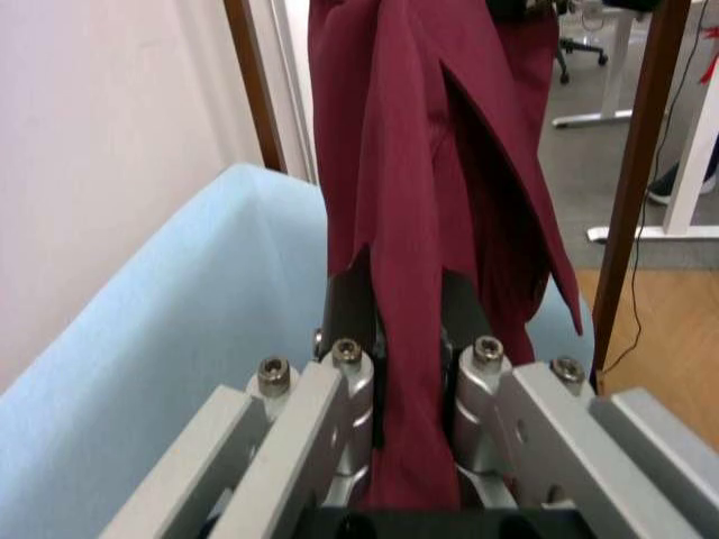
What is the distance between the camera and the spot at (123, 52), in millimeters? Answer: 592
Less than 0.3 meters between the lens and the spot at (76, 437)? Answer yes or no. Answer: no
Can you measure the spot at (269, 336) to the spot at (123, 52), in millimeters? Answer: 435
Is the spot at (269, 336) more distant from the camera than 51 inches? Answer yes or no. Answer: no
